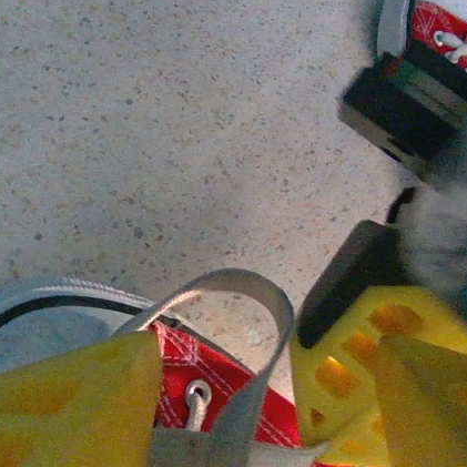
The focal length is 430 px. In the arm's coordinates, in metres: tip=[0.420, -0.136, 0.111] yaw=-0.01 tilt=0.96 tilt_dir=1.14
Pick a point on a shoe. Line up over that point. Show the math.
Shoe: at (428, 6)
Spot straight below the gripper: (178, 361)
Offset right in the picture ≈ 0.153 m
Offset up in the picture ≈ 0.223 m
Picture right, in the arm's axes = (cos(yaw), sin(yaw)) = (cos(-0.01), sin(-0.01)) = (1.000, -0.010)
Picture up, in the arm's axes = (-sin(yaw), cos(yaw)) = (0.010, 1.000)
Move = offset right · picture right + offset up · picture up = 0.153 · (1.000, -0.010) + 0.223 · (0.010, 1.000) = (0.155, 0.221) m
Goal = tip + move = (0.420, -0.136) + (0.155, 0.221) = (0.575, 0.085) m
Distance to move = √(0.155² + 0.221²) = 0.270 m
Already lined up (within 0.02 m)? 0.270 ≥ 0.02, so no
